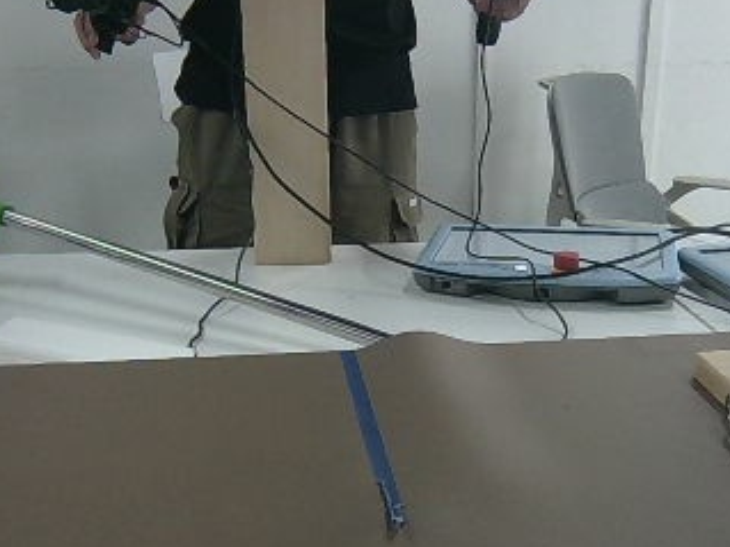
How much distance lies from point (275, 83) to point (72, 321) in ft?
1.20

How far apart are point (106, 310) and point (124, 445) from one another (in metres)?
0.60

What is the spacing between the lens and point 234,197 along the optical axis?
5.555 feet

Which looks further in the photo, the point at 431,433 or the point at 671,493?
the point at 431,433

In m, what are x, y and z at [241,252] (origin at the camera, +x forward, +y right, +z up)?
(1.376, -0.157, 0.025)

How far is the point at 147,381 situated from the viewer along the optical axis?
0.67 m

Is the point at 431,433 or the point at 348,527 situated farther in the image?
the point at 431,433

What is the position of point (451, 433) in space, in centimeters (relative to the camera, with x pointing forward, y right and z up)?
(59.1, 4.9, -9.0)

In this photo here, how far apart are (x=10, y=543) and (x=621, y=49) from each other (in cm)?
237.0

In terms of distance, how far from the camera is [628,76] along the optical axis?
8.646 ft

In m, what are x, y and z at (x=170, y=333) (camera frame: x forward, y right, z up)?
(1.085, -0.196, -0.061)

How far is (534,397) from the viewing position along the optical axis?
0.64 metres

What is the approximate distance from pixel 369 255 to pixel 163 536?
0.90m

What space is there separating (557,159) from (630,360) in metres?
1.55

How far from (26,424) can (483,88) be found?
211.7 cm

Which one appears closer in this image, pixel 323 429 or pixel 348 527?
pixel 348 527

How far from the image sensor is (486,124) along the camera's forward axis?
2626mm

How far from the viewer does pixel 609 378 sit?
669 millimetres

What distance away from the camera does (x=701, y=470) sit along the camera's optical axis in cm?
54.2

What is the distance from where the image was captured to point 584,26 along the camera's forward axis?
259.5cm

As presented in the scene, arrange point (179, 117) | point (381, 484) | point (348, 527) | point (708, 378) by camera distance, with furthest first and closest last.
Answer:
point (179, 117)
point (708, 378)
point (381, 484)
point (348, 527)

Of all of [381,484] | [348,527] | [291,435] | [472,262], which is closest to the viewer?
[348,527]

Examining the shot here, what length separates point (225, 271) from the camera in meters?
1.31
